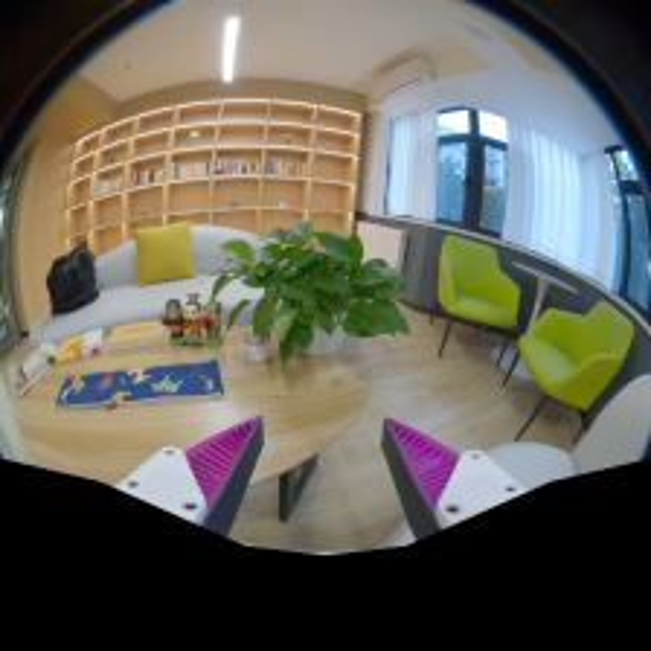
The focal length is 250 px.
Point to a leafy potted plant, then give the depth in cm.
(315, 286), 48.9 centimetres
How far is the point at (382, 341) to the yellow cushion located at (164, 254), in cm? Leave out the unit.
162.9
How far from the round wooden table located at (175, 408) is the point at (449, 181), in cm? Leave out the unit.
327.0
